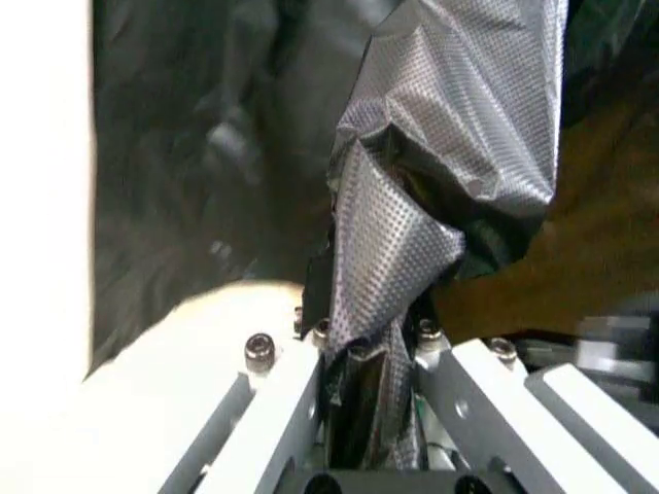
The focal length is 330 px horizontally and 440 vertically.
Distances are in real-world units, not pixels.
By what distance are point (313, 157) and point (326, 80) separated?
5.7 cm

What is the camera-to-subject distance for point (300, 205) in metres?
0.352

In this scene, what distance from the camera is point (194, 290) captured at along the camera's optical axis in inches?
12.58

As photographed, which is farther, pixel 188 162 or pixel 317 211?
pixel 317 211

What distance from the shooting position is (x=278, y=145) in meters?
0.325

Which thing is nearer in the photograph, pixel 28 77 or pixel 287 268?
pixel 28 77

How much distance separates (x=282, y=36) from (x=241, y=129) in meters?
0.072

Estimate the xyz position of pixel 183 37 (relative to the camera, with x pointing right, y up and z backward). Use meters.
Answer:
(-0.107, 0.116, -0.241)

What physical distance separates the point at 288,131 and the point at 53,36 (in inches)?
7.34

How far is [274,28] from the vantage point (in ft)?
0.939

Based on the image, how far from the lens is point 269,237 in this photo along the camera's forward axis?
0.354 m

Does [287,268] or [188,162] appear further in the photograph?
[287,268]

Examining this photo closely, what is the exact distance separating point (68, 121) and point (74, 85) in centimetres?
2.2

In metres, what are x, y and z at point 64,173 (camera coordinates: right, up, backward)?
(-0.219, 0.046, -0.271)

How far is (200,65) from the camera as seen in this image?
25.9 centimetres

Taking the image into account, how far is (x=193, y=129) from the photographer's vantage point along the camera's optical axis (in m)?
0.275

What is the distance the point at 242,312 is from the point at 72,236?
0.164 meters

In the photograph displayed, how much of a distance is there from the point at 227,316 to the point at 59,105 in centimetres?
20.2

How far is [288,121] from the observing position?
319 mm

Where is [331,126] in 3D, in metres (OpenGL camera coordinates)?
(0.002, 0.091, -0.329)

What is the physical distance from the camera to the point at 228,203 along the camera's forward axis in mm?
320
